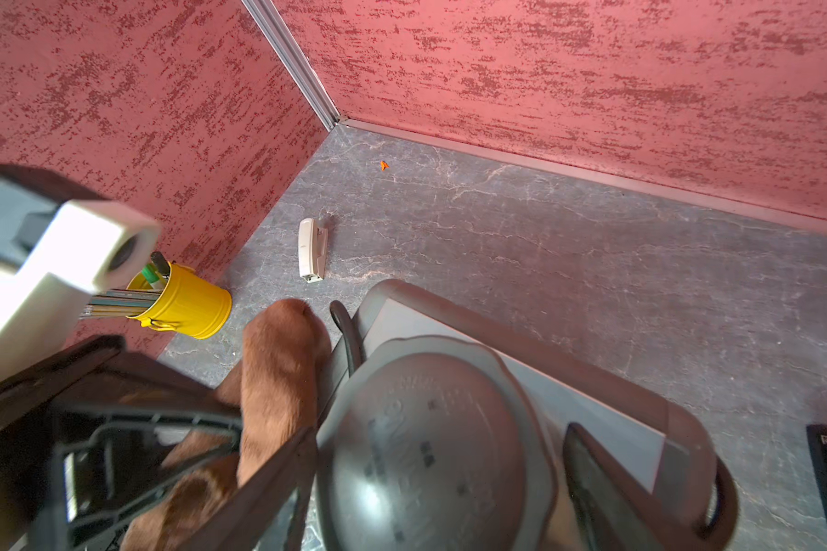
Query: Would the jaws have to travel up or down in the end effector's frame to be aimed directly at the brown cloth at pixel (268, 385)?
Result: down
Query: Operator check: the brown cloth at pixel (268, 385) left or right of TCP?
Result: left
